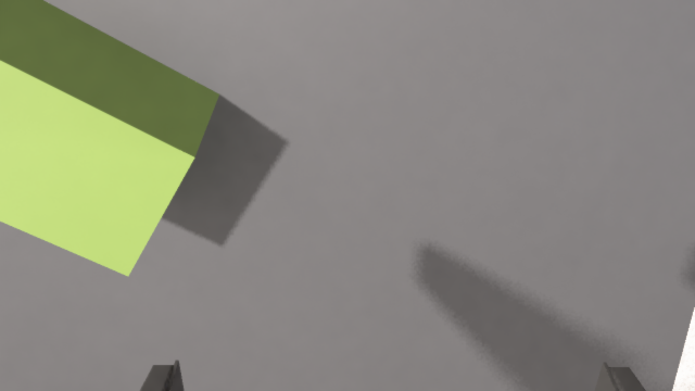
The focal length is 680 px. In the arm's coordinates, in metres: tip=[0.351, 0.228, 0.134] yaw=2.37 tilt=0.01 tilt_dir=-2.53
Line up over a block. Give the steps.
Block: pixel (90, 134)
Spot straight below the gripper: (371, 136)
Offset right in the image ≈ -0.080 m
Offset up in the image ≈ 0.023 m
Image right, in the arm's axes = (cos(yaw), sin(yaw)) = (cos(2.37), sin(2.37)) = (-0.717, 0.697)
Image up, in the arm's axes = (-sin(yaw), cos(yaw)) = (-0.697, -0.717)
Move = offset right * image right + offset up * image up = -0.080 * (-0.717, 0.697) + 0.023 * (-0.697, -0.717) = (0.041, -0.072) m
Goal = tip + move = (0.351, 0.228) + (0.041, -0.072) = (0.392, 0.156) m
Length of the move = sqrt(0.041^2 + (-0.072)^2) = 0.083 m
Lined up before the move (within 0.02 m)? 0.083 >= 0.02, so no
